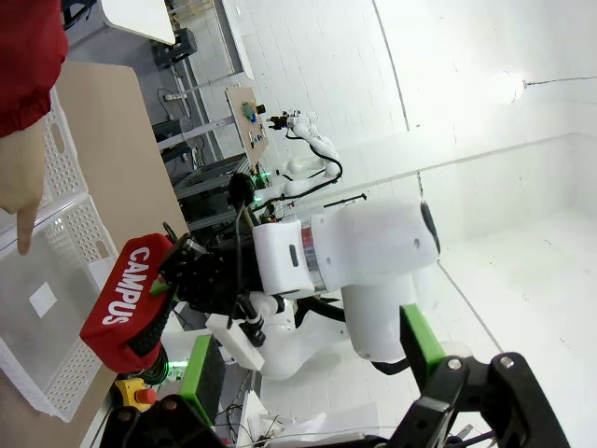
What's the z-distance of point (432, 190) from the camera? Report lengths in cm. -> 404.1
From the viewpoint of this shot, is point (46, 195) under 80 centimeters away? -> Yes.
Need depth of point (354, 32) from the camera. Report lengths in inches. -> 129.4
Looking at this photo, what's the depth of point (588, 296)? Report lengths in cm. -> 255.1
